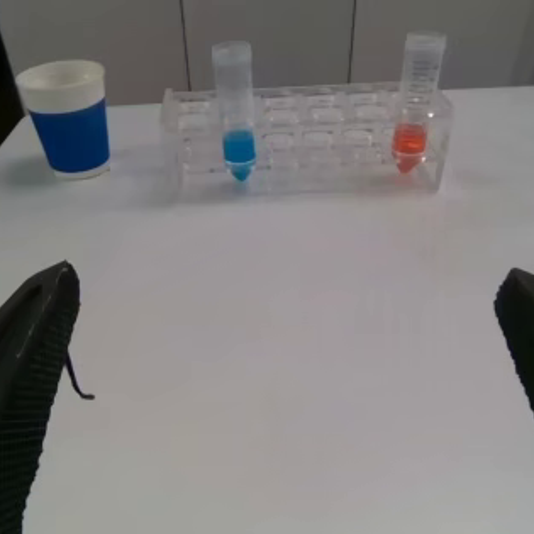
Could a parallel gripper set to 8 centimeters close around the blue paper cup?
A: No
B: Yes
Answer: B
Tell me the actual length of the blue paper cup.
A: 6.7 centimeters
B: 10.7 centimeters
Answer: B
